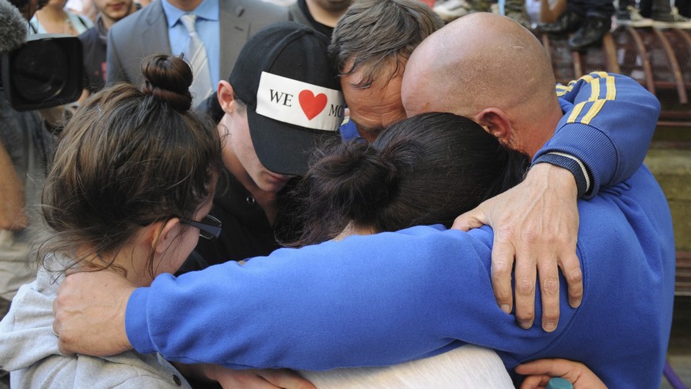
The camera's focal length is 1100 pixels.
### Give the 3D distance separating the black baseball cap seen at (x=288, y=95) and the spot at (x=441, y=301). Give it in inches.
21.1 inches.

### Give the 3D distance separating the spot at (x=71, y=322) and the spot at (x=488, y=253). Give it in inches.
17.4 inches.

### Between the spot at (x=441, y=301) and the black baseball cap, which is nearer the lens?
The spot at (x=441, y=301).

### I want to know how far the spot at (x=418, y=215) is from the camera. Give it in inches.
46.6 inches.

